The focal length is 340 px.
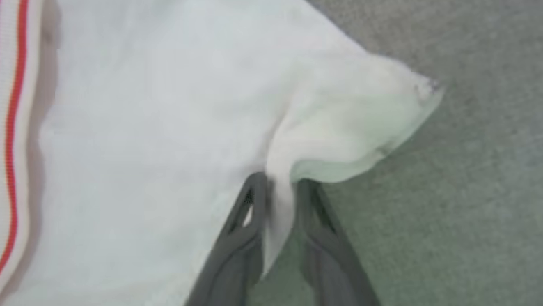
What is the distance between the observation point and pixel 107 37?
0.378ft

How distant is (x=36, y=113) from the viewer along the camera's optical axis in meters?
0.116

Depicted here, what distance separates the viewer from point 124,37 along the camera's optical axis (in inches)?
4.55

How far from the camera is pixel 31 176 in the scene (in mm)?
116

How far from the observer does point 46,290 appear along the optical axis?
0.121m

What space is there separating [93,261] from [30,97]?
0.060m

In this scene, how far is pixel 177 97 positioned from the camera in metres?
0.115

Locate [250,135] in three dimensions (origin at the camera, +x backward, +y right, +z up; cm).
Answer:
(-11.0, -0.7, 0.6)

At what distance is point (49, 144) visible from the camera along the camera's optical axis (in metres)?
0.118

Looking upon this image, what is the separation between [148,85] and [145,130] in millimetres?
15

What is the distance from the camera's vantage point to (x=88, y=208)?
0.117 metres

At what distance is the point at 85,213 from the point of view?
11.8 centimetres

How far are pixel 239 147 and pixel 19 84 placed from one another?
78mm

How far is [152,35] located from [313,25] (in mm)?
54

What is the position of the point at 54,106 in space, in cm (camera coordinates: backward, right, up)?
(-11.6, -7.4, 1.6)

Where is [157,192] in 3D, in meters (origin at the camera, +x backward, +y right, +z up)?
(-0.114, -0.038, -0.013)

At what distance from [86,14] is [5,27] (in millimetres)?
28

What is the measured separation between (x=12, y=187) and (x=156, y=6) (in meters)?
0.079
